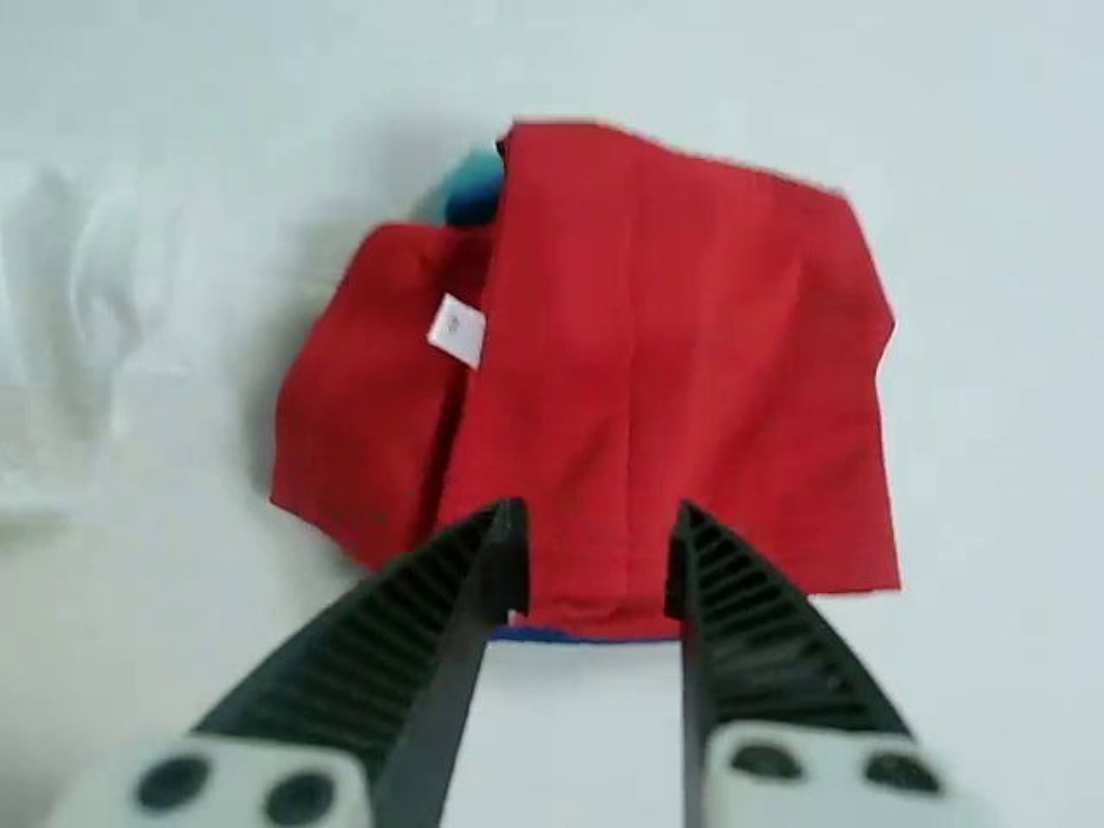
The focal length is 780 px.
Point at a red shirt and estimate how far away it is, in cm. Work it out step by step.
Pixel: (673, 345)
Endpoints: (285, 381), (875, 381)
Apparent span = 875 - 285 = 590 px
True span: about 18.4 cm
Distance from the camera = focal length * true span / apparent span = 780 * 18.4 / 590 = 24.3 cm
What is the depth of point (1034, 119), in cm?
38.6
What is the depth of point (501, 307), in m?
0.217
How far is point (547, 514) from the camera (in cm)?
22.3
